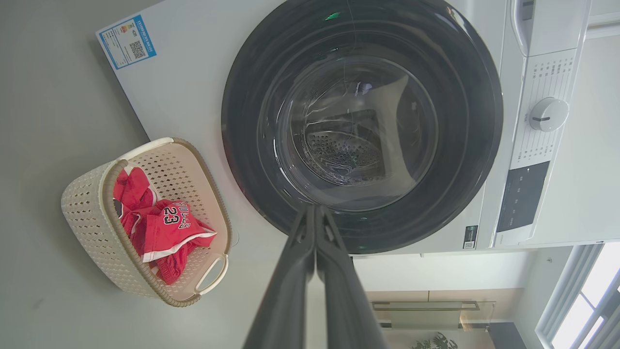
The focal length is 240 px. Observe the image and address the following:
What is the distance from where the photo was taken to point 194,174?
1.358 ft

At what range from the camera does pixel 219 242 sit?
1.532 feet

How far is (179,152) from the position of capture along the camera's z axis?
1.270 ft
